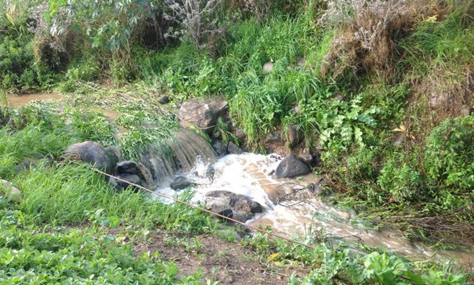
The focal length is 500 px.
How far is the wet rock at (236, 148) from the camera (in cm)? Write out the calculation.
Opposite edges: (229, 142), (243, 152)
True size ≈ 27.7 cm
Size in the image = sqrt((243 - 229)^2 + (152 - 142)^2) = 17 px
Distance = focal length * true size / size in the image = 500 * 27.7 / 17 = 814.7 cm
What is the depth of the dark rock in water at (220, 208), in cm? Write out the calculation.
Opposite edges: (206, 207), (231, 207)
True size ≈ 30.6 cm
Size in the image = 231 - 206 = 25 px
Distance = focal length * true size / size in the image = 500 * 30.6 / 25 = 612.0 cm
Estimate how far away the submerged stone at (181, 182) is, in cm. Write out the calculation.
Opposite edges: (170, 187), (189, 179)
True size ≈ 28.1 cm
Size in the image = sqrt((189 - 170)^2 + (187 - 179)^2) = 21 px
Distance = focal length * true size / size in the image = 500 * 28.1 / 21 = 669.0 cm
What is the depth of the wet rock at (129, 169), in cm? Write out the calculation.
Opposite edges: (115, 168), (140, 169)
True size ≈ 32.7 cm
Size in the image = sqrt((140 - 115)^2 + (169 - 168)^2) = 25 px
Distance = focal length * true size / size in the image = 500 * 32.7 / 25 = 654.0 cm
